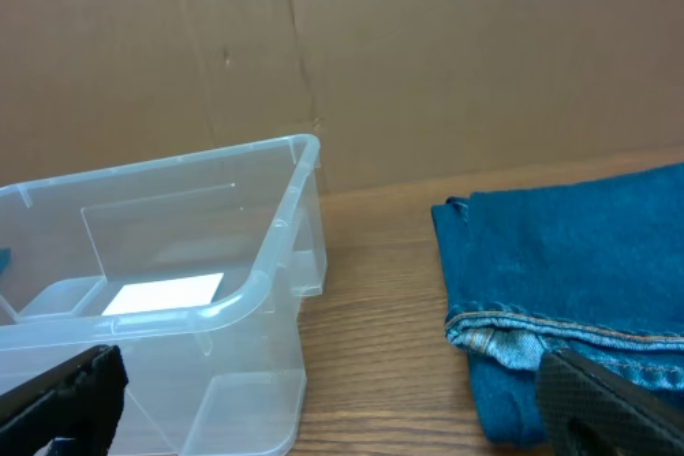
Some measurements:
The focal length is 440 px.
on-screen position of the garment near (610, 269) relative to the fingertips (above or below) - above
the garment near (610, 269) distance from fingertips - 0.294 meters
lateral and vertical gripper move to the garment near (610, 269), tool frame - 0.198 meters right, then 0.097 meters down
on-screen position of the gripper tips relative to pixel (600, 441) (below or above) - above
